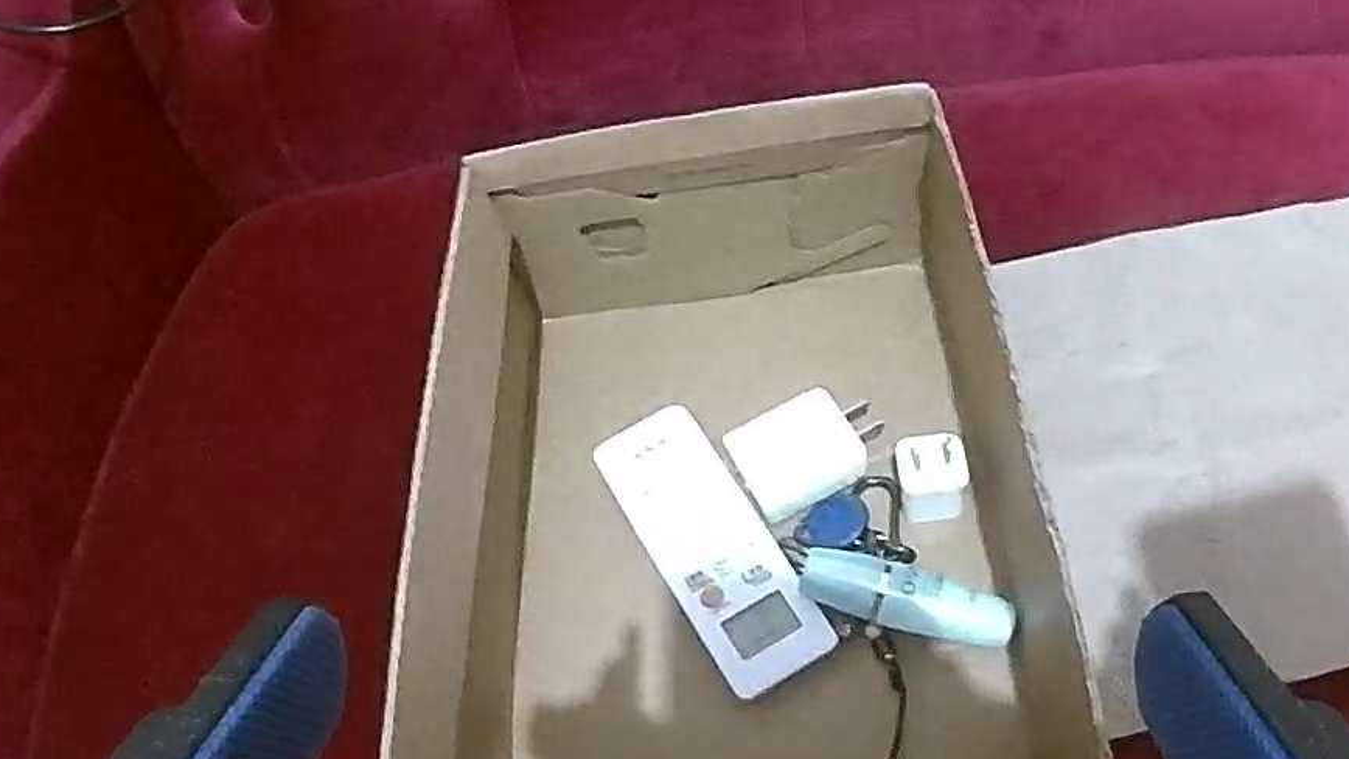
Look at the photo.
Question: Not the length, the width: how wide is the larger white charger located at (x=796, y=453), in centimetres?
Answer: ~5.3 cm.

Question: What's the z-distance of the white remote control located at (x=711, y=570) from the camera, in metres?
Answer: ~0.387 m.

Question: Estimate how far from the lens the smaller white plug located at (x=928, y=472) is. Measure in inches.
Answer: ~15.2 in.

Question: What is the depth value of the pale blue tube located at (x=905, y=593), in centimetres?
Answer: ~35.6 cm.

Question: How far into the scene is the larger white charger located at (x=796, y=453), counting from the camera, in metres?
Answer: ~0.406 m.

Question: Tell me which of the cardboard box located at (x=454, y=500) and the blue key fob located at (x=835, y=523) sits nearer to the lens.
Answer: The cardboard box.

